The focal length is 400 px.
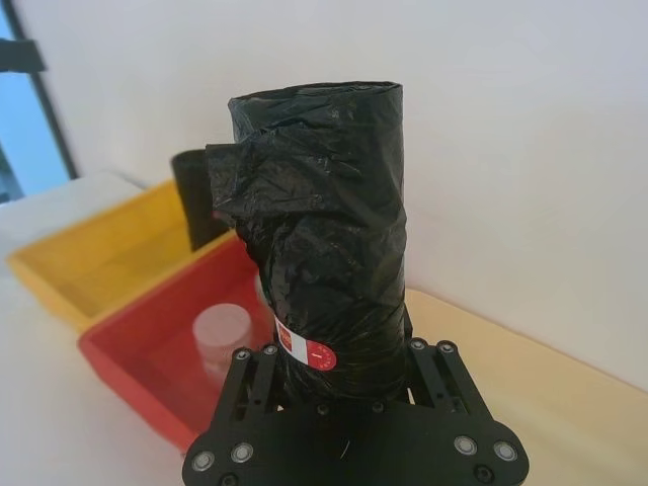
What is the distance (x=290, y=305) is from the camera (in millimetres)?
113

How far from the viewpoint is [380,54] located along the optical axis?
32.6cm

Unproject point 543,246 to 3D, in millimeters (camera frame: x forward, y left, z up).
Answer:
(311, -171, -3)

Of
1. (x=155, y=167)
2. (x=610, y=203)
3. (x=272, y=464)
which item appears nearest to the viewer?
(x=272, y=464)

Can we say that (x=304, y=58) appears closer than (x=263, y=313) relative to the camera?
Yes

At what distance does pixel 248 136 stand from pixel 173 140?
541 millimetres

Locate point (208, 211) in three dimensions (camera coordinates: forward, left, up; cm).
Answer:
(46.1, 13.7, 3.7)

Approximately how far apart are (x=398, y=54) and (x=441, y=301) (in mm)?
226

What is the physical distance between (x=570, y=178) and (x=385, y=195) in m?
0.234

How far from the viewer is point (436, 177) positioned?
0.345 m

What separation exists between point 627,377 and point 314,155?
0.346 meters

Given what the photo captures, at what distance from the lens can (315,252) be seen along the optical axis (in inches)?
4.04

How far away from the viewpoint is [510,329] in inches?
14.21

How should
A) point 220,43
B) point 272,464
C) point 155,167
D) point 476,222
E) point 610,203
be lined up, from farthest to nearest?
1. point 155,167
2. point 220,43
3. point 476,222
4. point 610,203
5. point 272,464

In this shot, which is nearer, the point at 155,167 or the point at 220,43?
the point at 220,43

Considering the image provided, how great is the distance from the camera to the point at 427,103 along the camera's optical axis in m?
0.320

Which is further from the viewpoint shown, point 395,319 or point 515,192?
point 515,192

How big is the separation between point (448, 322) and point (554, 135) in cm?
19.7

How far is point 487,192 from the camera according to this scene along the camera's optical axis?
321 millimetres

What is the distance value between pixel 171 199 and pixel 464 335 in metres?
0.443

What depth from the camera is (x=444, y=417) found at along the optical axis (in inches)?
4.35

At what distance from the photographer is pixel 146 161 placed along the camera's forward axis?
0.665 m

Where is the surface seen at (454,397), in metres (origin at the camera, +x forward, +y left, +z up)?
(0.130, -0.042, -0.051)
